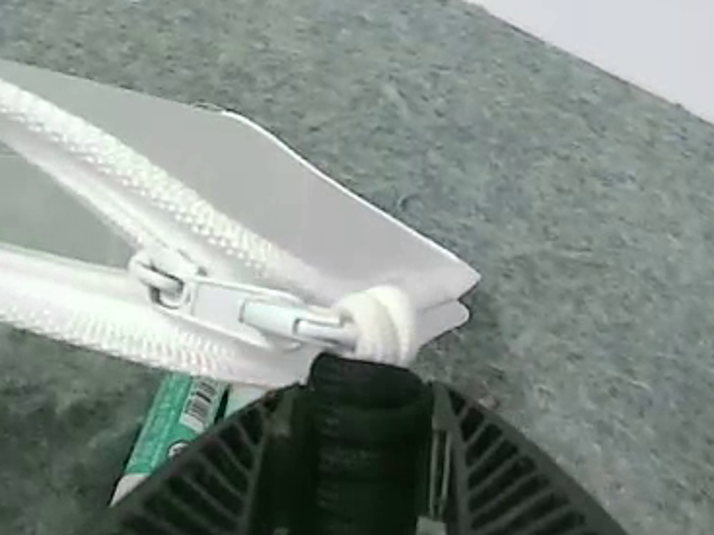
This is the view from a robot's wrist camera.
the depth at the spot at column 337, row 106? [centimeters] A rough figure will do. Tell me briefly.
The camera is separated from the spot at column 337, row 106 by 44 cm.

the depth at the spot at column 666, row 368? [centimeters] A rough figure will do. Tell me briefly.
The camera is separated from the spot at column 666, row 368 by 37 cm.

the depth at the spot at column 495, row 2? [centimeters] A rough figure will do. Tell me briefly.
The camera is separated from the spot at column 495, row 2 by 52 cm.

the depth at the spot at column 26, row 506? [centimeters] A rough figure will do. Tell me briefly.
The camera is separated from the spot at column 26, row 506 by 28 cm.

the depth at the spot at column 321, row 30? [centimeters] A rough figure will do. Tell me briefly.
The camera is separated from the spot at column 321, row 30 by 47 cm.

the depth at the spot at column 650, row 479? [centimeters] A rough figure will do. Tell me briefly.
The camera is separated from the spot at column 650, row 479 by 33 cm.

